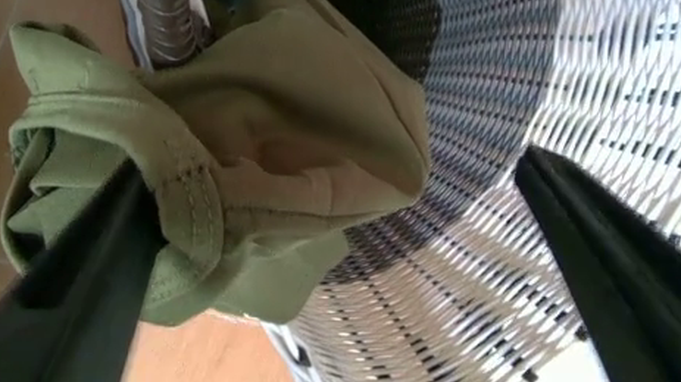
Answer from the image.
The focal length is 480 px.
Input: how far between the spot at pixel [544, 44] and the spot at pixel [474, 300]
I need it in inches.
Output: approximately 8.2in
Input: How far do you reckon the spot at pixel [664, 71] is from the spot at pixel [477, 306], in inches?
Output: approximately 7.7in
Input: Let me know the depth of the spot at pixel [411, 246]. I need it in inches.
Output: approximately 15.8in
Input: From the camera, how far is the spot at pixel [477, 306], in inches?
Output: approximately 13.5in
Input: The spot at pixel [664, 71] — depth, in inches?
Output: approximately 12.1in
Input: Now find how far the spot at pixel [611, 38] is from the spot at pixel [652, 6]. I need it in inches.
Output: approximately 1.3in
